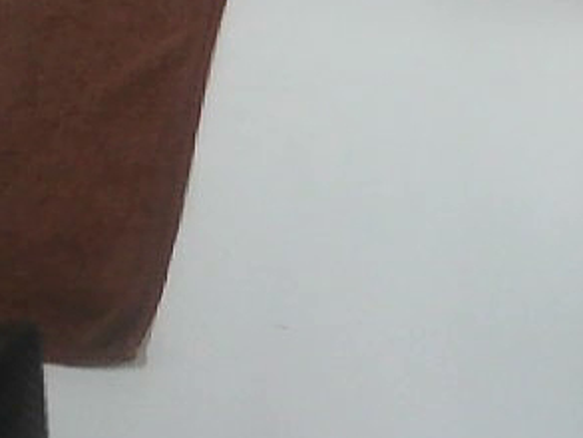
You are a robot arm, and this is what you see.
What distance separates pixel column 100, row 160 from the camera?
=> I'd estimate 42.7 cm.
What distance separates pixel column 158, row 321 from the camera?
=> I'd estimate 38.8 cm.
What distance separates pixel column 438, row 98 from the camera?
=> I'd estimate 44.1 cm.
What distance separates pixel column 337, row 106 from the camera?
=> I'd estimate 44.2 cm.
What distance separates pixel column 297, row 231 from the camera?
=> I'd estimate 40.7 cm.
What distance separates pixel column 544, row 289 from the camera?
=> I'd estimate 38.7 cm.
